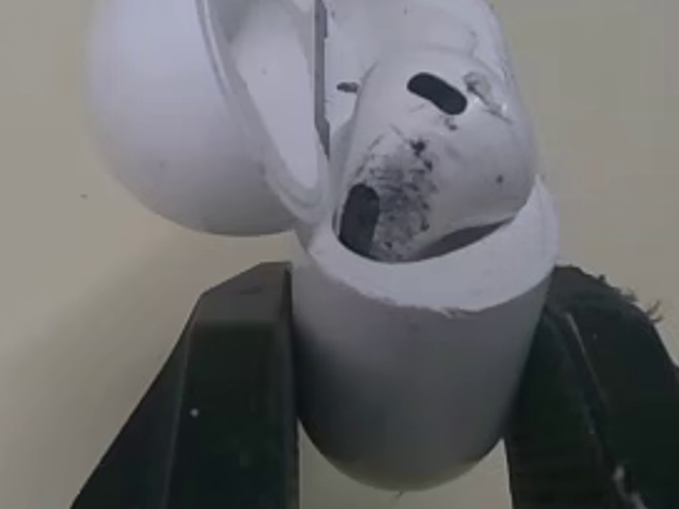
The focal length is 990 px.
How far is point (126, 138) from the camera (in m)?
0.071
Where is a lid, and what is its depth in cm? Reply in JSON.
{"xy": [205, 66], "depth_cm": 6.6}
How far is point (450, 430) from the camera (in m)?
0.078
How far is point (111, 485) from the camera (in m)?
0.066
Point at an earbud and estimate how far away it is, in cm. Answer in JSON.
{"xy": [438, 165], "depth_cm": 7.2}
